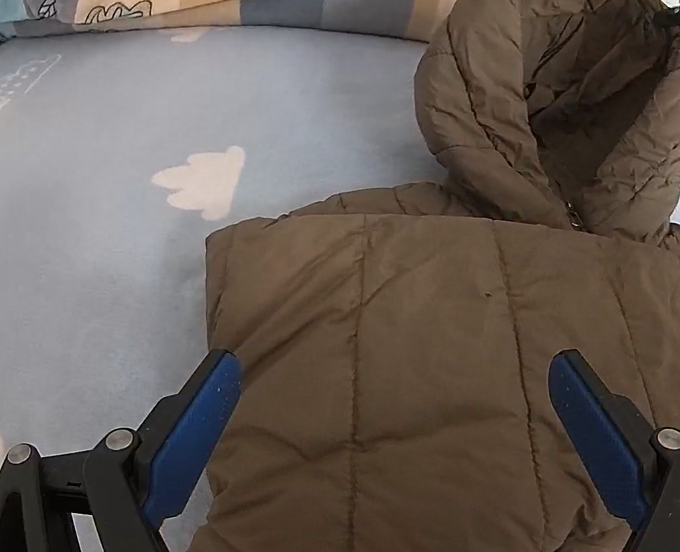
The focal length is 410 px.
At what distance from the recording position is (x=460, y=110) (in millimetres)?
257

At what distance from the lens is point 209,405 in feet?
0.32

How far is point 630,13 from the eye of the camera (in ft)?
0.81

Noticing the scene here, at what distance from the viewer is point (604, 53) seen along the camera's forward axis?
285 mm

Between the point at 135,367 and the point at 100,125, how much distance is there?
0.26 metres

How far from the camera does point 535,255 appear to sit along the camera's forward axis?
197mm

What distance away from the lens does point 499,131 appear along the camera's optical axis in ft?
0.86

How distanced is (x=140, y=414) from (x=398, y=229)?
180 millimetres

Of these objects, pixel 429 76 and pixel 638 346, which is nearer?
pixel 638 346

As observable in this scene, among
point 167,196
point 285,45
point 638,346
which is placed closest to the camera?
point 638,346

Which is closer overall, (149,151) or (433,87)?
(433,87)

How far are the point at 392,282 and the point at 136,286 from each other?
0.571 feet

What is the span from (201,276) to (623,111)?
0.38 meters

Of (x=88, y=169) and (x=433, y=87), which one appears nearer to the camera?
(x=433, y=87)

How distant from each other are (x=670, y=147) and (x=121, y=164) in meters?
0.49

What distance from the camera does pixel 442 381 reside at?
6.12 inches

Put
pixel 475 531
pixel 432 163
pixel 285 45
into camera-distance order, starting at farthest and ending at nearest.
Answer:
pixel 285 45, pixel 432 163, pixel 475 531

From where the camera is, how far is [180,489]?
76 mm

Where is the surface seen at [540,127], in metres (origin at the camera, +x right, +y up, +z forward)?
(0.192, 0.143, 0.337)

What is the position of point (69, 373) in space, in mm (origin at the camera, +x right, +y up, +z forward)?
(-174, -65, 210)

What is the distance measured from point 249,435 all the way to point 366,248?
10.3 cm

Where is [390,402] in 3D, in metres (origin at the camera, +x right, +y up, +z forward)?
(0.018, -0.049, 0.150)

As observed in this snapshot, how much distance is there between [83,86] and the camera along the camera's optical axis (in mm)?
374
